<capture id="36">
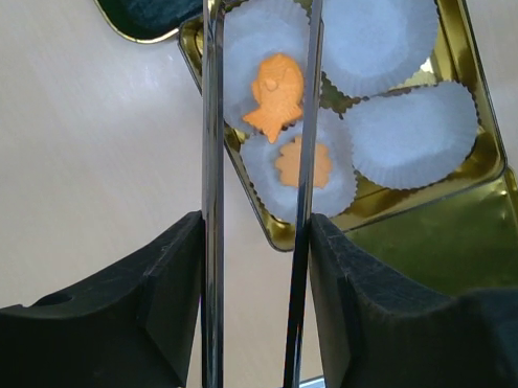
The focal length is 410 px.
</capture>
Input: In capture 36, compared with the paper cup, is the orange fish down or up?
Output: down
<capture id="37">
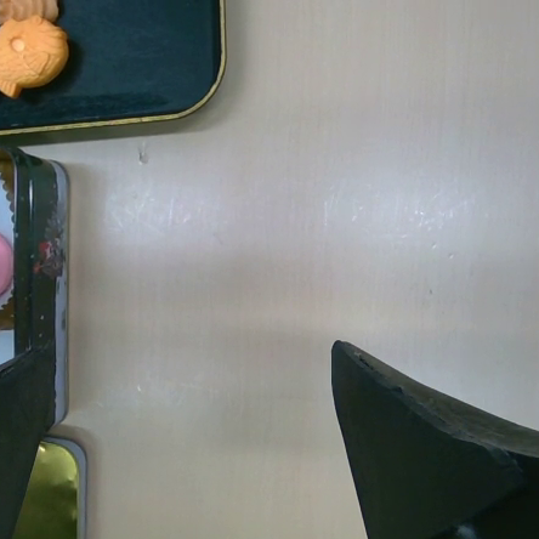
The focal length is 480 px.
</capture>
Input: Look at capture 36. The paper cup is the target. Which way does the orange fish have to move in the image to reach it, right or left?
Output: right
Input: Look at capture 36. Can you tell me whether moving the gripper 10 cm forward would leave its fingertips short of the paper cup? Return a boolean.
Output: true
